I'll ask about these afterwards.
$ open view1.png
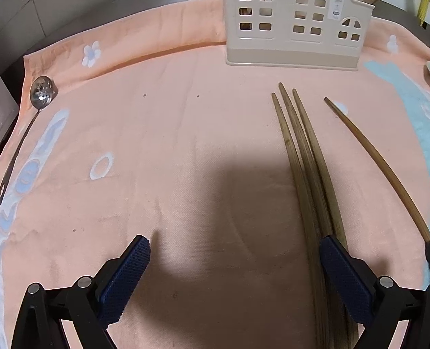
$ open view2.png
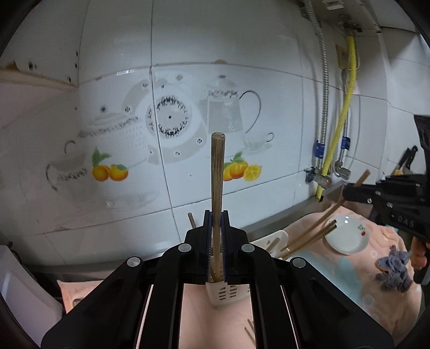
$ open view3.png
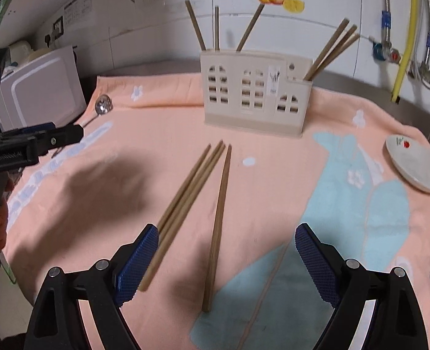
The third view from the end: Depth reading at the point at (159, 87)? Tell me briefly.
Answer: 225 mm, roughly.
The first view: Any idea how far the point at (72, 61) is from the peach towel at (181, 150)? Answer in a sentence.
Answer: I get 313 mm.
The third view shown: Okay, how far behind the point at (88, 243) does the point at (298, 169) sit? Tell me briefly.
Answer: Around 78 mm, I think.
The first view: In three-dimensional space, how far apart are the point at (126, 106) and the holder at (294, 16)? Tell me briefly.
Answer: ~214 mm
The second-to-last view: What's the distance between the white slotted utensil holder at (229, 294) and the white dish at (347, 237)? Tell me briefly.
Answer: Somewhere around 443 mm.
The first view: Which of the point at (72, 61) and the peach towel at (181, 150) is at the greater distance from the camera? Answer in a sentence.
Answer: I'd go with the point at (72, 61).
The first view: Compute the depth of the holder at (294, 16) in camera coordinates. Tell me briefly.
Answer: Somewhere near 173 mm.
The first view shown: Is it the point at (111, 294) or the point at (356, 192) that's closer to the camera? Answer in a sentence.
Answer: The closer one is the point at (111, 294).
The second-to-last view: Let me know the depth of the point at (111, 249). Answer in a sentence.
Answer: It's roughly 276 mm from the lens.
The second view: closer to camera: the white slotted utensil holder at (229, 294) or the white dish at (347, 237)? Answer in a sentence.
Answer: The white slotted utensil holder is in front.
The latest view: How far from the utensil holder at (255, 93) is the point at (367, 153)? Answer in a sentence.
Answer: I'd say 248 mm.
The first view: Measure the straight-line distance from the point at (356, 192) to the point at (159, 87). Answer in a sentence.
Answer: It's about 225 mm.
